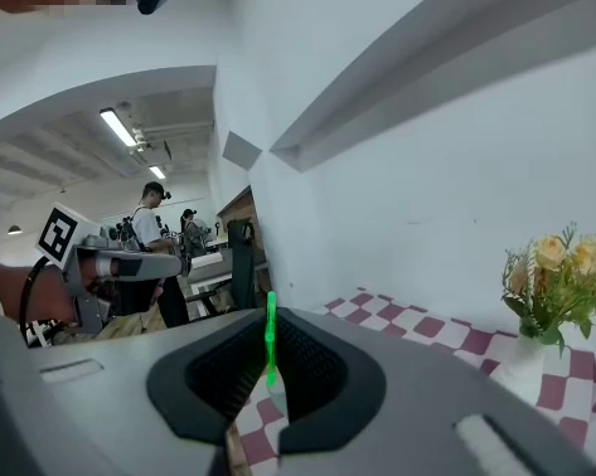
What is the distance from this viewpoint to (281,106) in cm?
68.0

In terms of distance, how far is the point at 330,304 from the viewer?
0.749m

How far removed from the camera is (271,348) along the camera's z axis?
0.341 ft

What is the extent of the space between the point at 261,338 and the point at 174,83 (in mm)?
1551

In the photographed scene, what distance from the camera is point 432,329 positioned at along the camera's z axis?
46.8cm

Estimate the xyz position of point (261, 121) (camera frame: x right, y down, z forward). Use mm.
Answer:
(-186, -619, 888)

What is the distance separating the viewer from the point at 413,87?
0.381 metres

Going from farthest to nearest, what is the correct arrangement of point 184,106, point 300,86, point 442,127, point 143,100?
point 184,106
point 143,100
point 300,86
point 442,127

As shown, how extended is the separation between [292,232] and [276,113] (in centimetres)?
58.7

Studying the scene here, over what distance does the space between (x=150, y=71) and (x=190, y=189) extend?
4967mm

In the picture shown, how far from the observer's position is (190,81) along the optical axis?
0.907 metres

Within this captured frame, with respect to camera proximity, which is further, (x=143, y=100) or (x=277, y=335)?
(x=143, y=100)

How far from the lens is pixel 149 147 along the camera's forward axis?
2.694m

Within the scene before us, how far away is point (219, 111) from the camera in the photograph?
0.952 metres

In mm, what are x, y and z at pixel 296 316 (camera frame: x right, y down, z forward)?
(0, 44, 104)

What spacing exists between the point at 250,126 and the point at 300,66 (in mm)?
457

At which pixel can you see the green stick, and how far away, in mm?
(269, 339), 105 mm

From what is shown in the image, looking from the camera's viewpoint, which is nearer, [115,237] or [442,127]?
[115,237]
